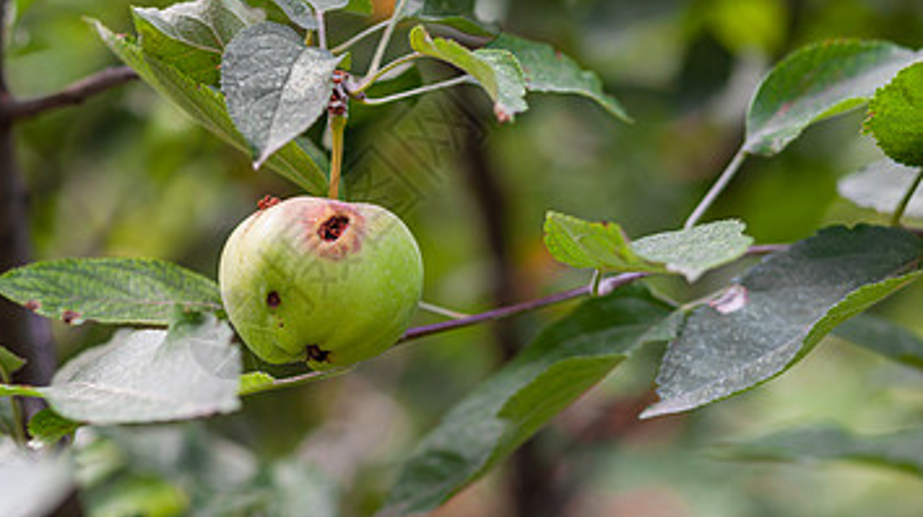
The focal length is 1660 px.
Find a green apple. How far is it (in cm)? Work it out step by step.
Position in the image: (321, 281)
Edge pixels: (222, 284), (422, 276)
Apparent size = sqrt((422 - 222)^2 + (284 - 276)^2) = 200 px
Actual size: about 4.4 cm
Depth = focal length * actual size / apparent size = 1660 * 4.4 / 200 = 36.5 cm
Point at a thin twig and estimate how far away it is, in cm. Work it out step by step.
Position in the image: (549, 300)
Edge pixels: (401, 339), (786, 245)
Apparent size = sqrt((786 - 401)^2 + (339 - 245)^2) = 396 px
Actual size: about 9.9 cm
Depth = focal length * actual size / apparent size = 1660 * 9.9 / 396 = 41.5 cm
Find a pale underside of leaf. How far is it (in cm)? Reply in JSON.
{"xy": [149, 378], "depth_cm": 33.4}
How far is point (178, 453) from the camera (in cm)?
61.3
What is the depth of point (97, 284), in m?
0.381
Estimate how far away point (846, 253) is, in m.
0.409
